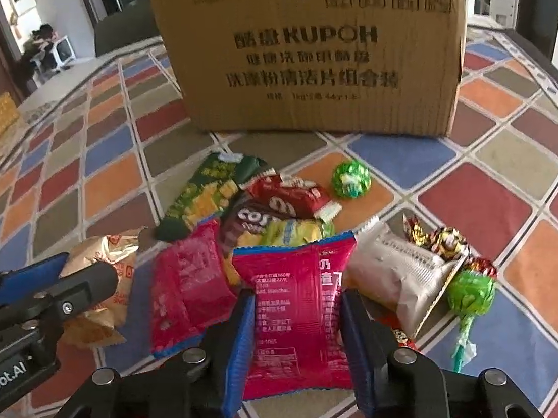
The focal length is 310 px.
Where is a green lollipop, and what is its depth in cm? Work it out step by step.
Pixel: (351, 181)
Edges: (332, 185), (369, 173)
Size in pixels = √((369 - 332)² + (185 - 173)²) = 39 px
True size ≈ 2.5 cm
Depth = focal length × true size / size in pixels = 310 × 2.5 / 39 = 19.9 cm
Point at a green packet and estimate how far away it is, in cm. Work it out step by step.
Pixel: (211, 188)
Edges: (163, 241), (242, 154)
Size in pixels = √((242 - 163)² + (241 - 154)²) = 118 px
True size ≈ 8.6 cm
Depth = focal length × true size / size in pixels = 310 × 8.6 / 118 = 22.6 cm
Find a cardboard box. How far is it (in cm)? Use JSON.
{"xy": [345, 40], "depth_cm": 18.3}
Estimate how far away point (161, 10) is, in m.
0.18
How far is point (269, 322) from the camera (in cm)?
10.7
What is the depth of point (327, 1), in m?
0.16
